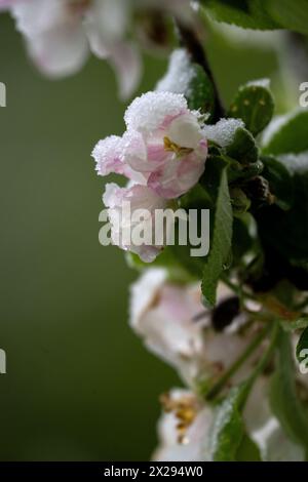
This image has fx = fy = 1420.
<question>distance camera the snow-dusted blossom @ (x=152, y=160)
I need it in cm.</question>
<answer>Around 32.3 cm</answer>
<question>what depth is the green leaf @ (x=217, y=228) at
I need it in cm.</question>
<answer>Around 32.2 cm</answer>
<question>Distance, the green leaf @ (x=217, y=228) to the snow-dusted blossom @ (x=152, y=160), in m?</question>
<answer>Around 0.021 m</answer>
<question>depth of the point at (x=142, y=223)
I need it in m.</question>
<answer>Around 0.326 m</answer>
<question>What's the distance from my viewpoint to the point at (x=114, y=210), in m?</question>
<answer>Around 0.329 m</answer>
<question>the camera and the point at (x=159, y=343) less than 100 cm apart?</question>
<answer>Yes</answer>
